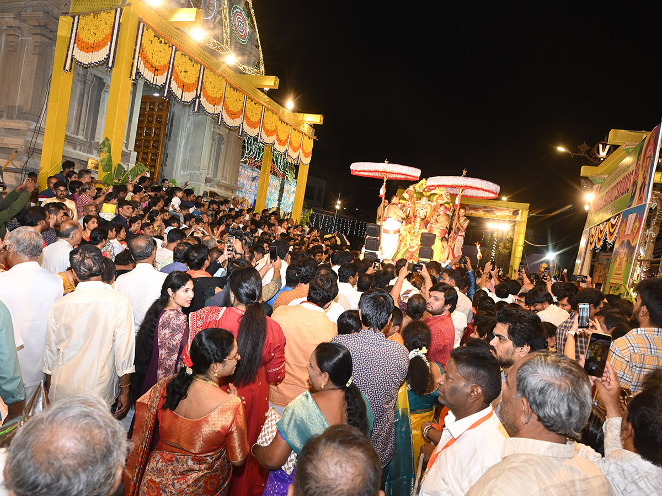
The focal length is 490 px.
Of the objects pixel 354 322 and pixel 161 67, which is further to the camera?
pixel 161 67

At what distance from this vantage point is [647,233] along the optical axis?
1096 cm

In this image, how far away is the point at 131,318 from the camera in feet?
10.4

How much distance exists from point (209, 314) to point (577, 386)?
2215 millimetres

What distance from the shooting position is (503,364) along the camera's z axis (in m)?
3.16

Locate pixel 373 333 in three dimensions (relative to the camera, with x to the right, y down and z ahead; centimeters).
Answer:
(27, 53, 303)

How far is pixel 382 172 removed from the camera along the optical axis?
15812 mm

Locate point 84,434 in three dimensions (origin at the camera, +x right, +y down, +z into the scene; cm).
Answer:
(-65, 49, 128)

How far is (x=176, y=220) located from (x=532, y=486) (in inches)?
273

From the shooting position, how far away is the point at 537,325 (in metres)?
3.09

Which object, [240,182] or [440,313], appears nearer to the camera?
[440,313]

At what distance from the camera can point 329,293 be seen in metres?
3.46

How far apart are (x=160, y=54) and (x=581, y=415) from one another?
1157cm

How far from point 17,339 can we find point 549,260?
26.9 metres

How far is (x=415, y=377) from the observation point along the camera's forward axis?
135 inches

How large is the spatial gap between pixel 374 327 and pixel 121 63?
943 centimetres

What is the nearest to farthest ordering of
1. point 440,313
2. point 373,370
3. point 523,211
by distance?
point 373,370, point 440,313, point 523,211

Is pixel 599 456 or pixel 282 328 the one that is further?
pixel 282 328

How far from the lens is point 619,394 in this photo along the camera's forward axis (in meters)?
2.60

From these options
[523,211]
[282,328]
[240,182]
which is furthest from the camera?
[523,211]

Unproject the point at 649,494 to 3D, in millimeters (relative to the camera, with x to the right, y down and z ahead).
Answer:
(1238, 959, 1898)

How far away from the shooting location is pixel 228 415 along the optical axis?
7.67 feet

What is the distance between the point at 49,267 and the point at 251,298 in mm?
2411
